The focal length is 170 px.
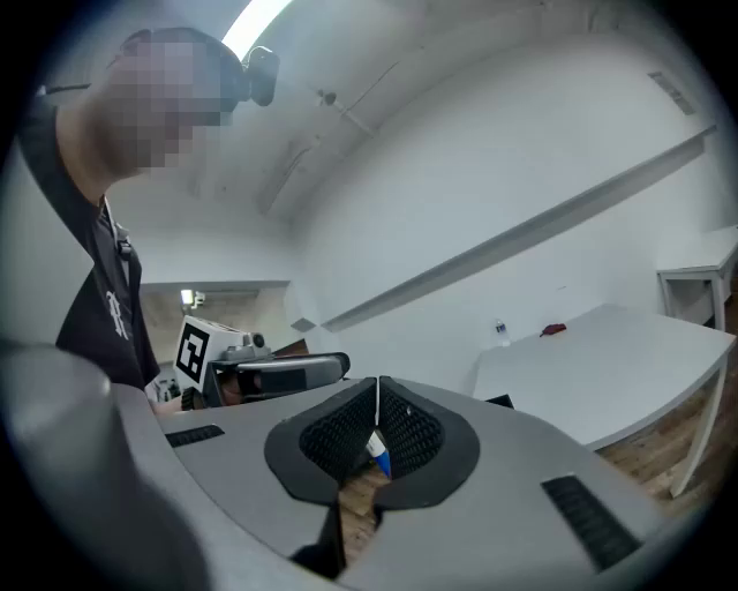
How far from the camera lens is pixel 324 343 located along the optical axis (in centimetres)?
179.2

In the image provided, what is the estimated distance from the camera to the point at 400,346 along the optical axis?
4.611 ft

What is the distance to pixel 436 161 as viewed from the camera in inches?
40.10

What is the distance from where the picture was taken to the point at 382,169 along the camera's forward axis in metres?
1.298

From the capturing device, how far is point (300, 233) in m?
2.046

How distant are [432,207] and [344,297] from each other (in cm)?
104.7

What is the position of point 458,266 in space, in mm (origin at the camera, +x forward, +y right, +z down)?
(1109, 593, -179)

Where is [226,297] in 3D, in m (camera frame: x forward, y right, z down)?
(3.694, -3.682, 0.127)

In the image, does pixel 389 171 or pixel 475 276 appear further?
pixel 389 171

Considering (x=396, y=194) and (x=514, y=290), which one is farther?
(x=396, y=194)

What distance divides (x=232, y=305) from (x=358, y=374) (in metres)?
4.447

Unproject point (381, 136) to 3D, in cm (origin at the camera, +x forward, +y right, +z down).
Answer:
(128.6, 9.0, -142.7)

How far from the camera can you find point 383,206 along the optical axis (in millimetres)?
1305

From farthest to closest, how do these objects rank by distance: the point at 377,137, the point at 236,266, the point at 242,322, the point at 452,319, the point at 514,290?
the point at 242,322, the point at 236,266, the point at 377,137, the point at 452,319, the point at 514,290

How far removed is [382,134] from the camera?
1.277 meters

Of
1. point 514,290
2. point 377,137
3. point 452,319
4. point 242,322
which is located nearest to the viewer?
point 514,290

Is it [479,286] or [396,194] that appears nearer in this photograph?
[479,286]

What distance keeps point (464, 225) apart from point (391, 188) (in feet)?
2.135

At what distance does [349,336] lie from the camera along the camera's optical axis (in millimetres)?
1745

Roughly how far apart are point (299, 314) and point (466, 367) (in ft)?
5.380

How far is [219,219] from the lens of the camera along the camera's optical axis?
4.980 feet

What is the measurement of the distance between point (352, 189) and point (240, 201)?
153.3cm

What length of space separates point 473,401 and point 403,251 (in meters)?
1.214
